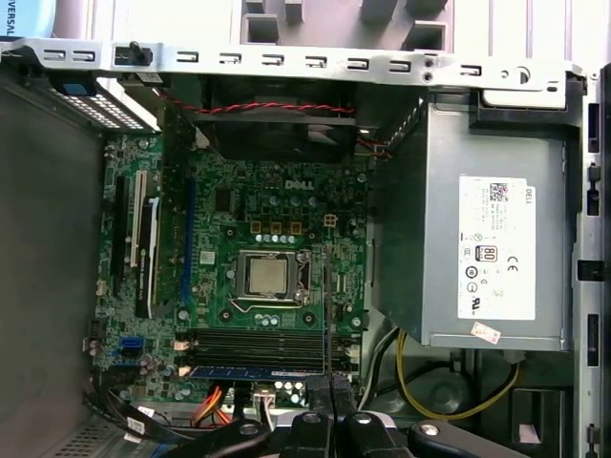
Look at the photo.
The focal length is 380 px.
(1) Estimate the distance between the camera and the surface at <180, 31>.
A. 578 mm
B. 370 mm
C. 236 mm
D. 151 mm
Solution: B
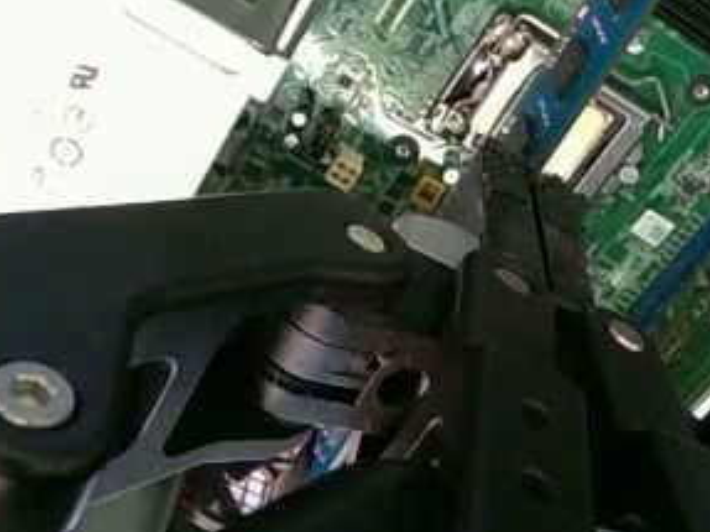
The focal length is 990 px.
(2) Estimate the distance between the camera and the surface at <179, 268>.
A. 12 mm
B. 48 mm
C. 24 mm
D. 96 mm
Solution: D
